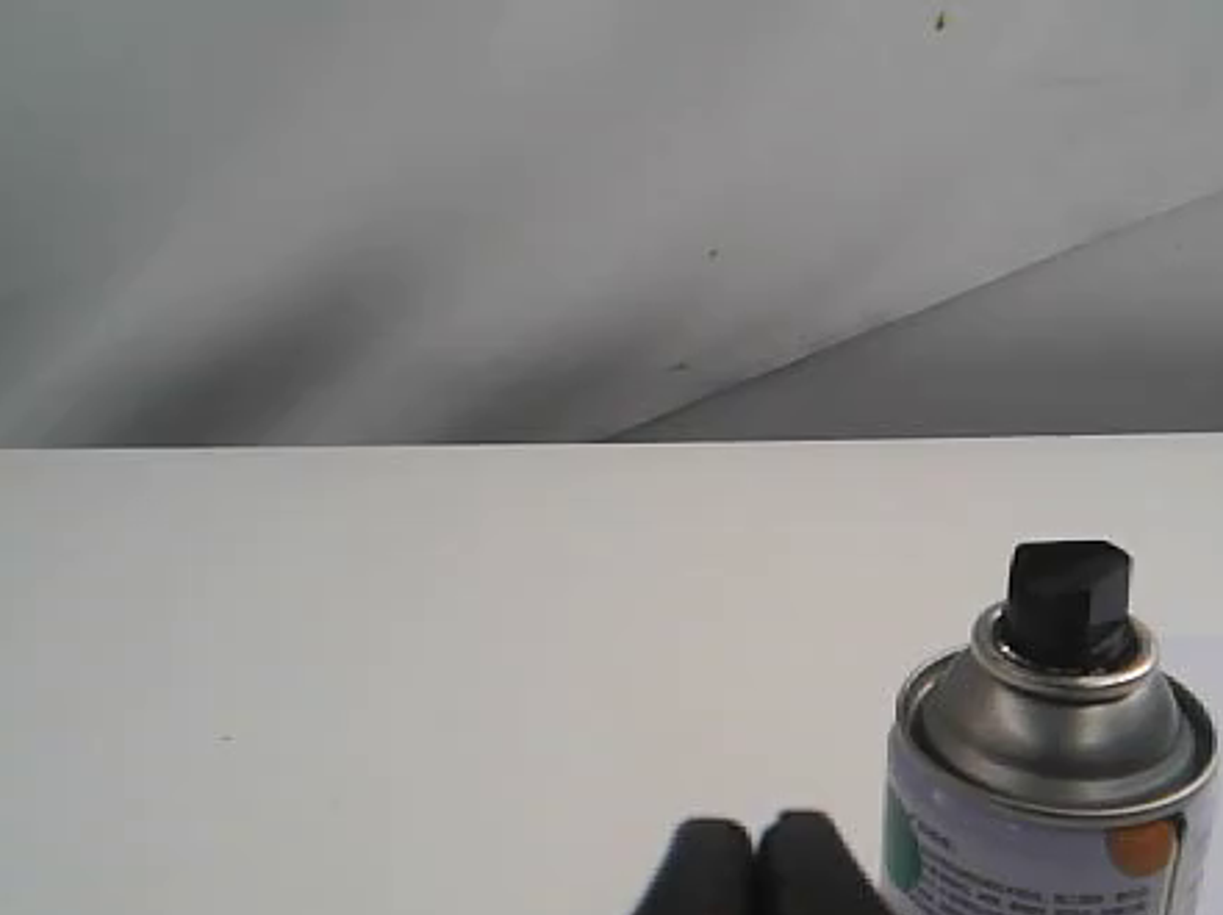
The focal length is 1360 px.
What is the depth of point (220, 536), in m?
0.628
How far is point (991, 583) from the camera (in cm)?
58.5
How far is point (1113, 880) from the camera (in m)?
0.236
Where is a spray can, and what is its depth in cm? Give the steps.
Pixel: (1052, 761)
Endpoints: (888, 789), (1205, 848)
Span in the image = √((1205 − 888)² + (848 − 789)²) = 322 px
True span ≈ 5.7 cm
Depth = focal length × true span / span in the image = 1360 × 5.7 / 322 = 24.1 cm
